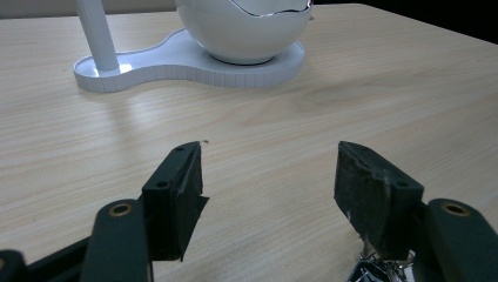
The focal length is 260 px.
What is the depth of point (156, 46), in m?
0.287
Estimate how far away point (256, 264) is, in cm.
12.4
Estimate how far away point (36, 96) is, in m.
0.219
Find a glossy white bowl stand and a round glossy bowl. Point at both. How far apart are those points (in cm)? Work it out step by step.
Glossy white bowl stand: at (109, 72), depth ≈ 23.5 cm
Round glossy bowl: at (244, 29), depth ≈ 22.1 cm
Gap across the image ≈ 13.0 cm
Depth gap = 23.5 - 22.1 = 1.4 cm
Total distance = sqrt(gap across the image^2 + depth gap^2) = sqrt(13.0^2 + 1.4^2) = 13.1 cm
